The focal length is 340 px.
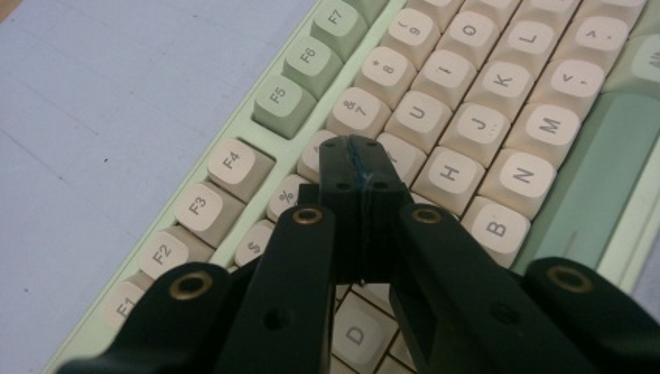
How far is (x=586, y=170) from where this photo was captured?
9.9cm

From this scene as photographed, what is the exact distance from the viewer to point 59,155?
18.9 centimetres

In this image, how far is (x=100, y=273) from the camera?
0.16 metres

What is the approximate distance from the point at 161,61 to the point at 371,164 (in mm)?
167

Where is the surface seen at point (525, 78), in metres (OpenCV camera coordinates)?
(0.064, -0.036, 0.111)

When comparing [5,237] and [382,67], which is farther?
[5,237]

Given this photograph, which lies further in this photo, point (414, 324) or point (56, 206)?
point (56, 206)

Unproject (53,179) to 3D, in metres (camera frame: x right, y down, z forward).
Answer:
(-0.152, -0.004, 0.183)

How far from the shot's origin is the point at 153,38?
0.20 metres

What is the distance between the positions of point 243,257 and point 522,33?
0.397 ft

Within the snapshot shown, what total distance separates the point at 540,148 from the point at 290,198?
0.08 meters

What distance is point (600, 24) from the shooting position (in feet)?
0.37

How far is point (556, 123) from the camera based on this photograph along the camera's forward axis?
104mm

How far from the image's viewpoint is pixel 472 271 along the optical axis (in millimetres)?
61

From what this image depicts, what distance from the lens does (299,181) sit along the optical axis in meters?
0.11

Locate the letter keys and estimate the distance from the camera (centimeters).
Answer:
(498, 78), 11.3 centimeters

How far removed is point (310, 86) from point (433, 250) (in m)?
0.08

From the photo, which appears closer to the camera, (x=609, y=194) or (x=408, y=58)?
(x=609, y=194)
